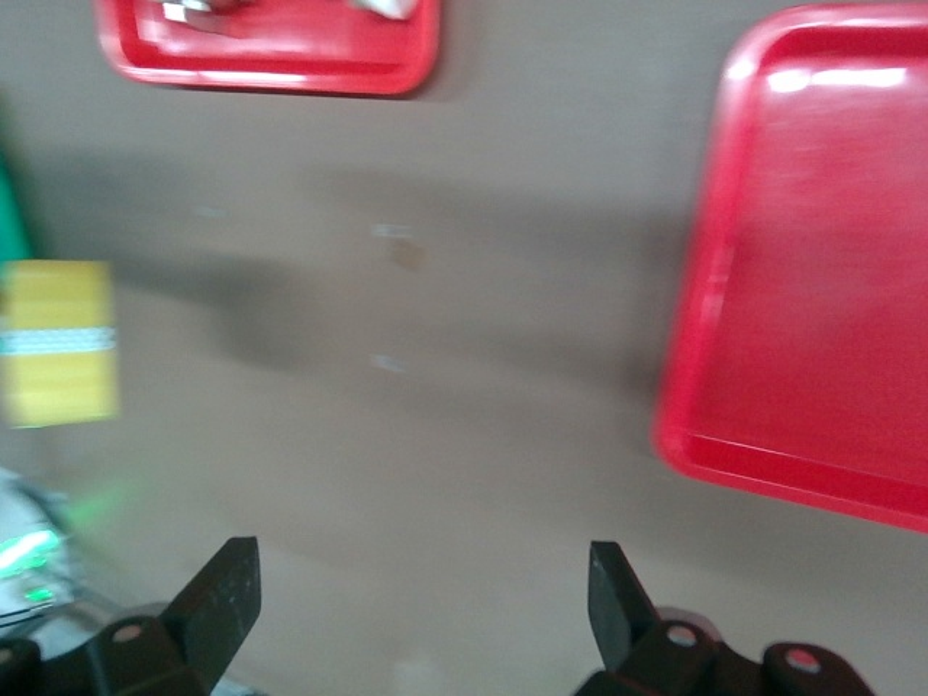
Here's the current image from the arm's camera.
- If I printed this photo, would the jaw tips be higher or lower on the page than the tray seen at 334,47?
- The jaw tips are lower in the photo.
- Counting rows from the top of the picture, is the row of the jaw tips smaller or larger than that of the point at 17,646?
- The row number is smaller for the jaw tips.
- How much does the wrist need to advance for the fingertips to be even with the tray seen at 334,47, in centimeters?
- About 33.6 centimeters along the axis.
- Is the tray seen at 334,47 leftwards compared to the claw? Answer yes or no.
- yes
